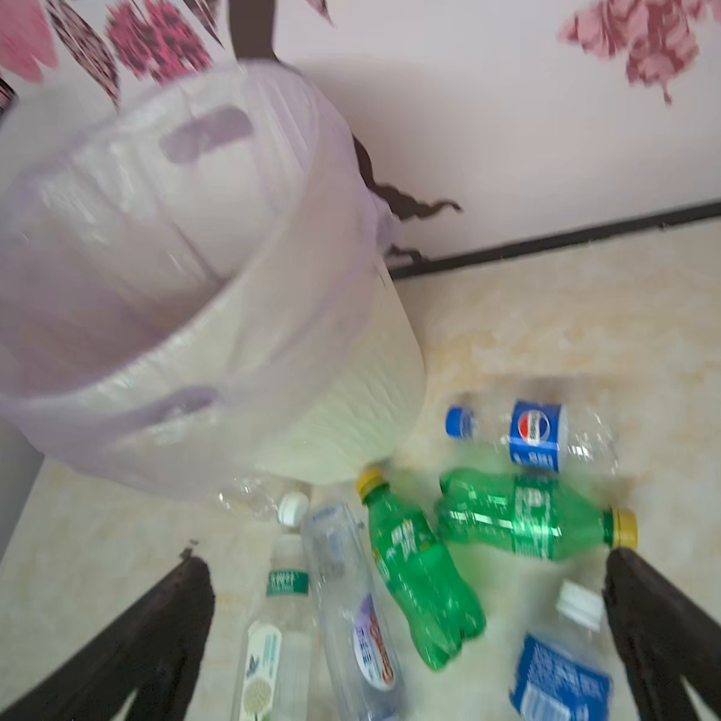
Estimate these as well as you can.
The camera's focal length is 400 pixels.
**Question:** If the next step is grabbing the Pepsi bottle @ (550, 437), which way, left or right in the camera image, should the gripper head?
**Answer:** right

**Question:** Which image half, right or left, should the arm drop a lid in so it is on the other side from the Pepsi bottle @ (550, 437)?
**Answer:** left

